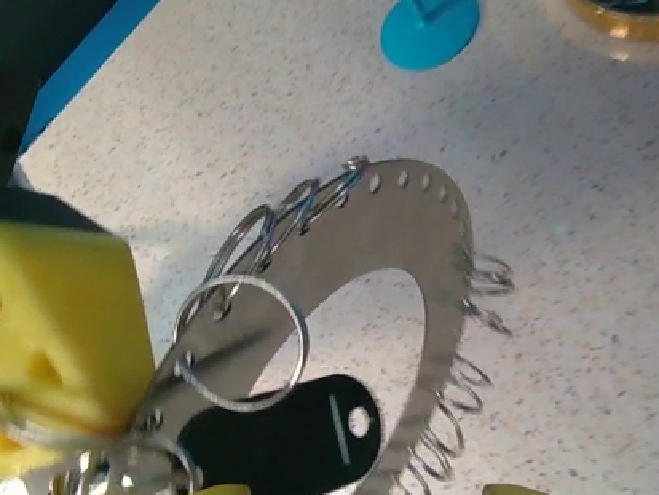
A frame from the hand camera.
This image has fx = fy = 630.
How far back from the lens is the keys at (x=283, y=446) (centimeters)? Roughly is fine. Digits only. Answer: 12
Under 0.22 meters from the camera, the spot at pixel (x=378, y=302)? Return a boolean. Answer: False
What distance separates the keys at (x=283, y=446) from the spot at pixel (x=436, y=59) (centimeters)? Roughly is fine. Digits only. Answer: 38
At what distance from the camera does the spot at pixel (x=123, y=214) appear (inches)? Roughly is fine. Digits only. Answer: 21
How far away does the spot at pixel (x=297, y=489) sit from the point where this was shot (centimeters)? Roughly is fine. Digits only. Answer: 12
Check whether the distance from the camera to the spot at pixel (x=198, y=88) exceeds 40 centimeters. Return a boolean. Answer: True
